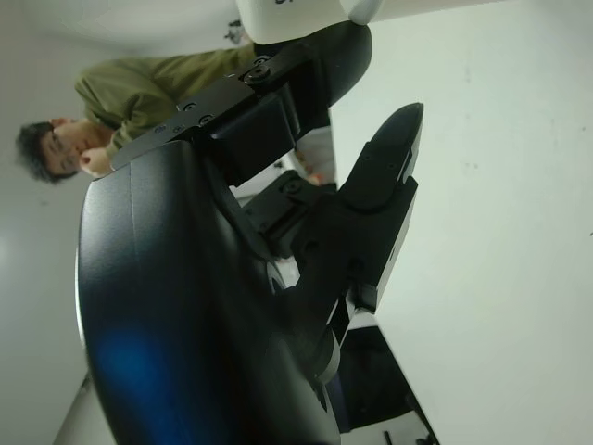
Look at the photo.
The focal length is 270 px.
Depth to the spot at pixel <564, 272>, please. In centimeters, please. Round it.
~17 cm.
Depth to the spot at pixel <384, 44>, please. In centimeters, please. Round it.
~32 cm.
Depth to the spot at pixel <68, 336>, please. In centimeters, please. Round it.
~254 cm.
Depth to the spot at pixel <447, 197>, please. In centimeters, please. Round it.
~28 cm.
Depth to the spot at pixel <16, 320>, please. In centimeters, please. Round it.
~220 cm.
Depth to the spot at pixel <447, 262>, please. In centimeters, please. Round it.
~31 cm.
